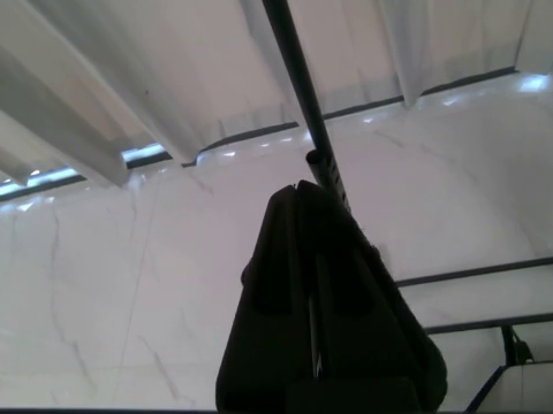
Input: How far is the spot at <544, 273> located from the spot at <501, 106>?
[A] 89 cm
[B] 58 cm
Output: [B] 58 cm
Input: The spot at <85, 21> or the spot at <477, 101>, which one's closer?
[A] the spot at <477, 101>
[B] the spot at <85, 21>
Output: [B] the spot at <85, 21>
Input: How far is the spot at <501, 106> from me, looking through this camera?
[A] 124 cm
[B] 272 cm
Output: [A] 124 cm
